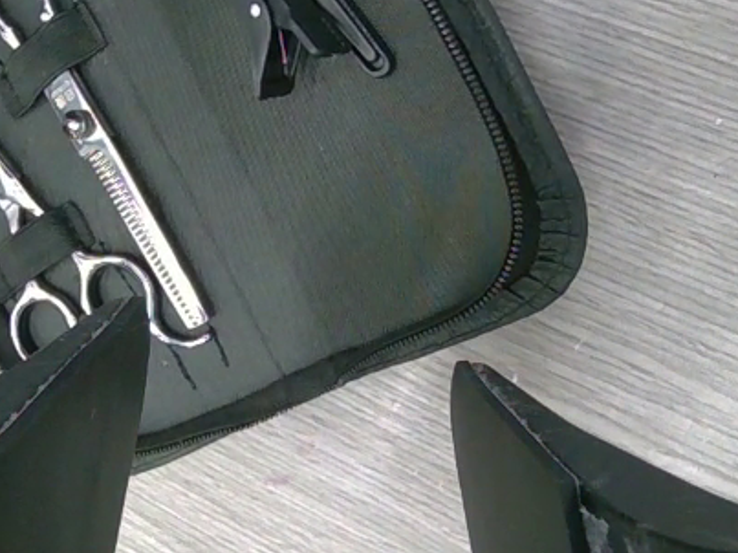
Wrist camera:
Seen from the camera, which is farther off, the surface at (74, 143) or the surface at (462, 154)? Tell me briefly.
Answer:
Looks like the surface at (74, 143).
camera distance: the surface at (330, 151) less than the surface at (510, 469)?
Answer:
no
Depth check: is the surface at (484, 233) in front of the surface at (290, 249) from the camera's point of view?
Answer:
yes
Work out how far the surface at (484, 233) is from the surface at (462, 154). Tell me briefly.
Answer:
1.9 cm
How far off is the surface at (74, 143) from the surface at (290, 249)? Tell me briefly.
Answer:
I'd say 7.7 cm.
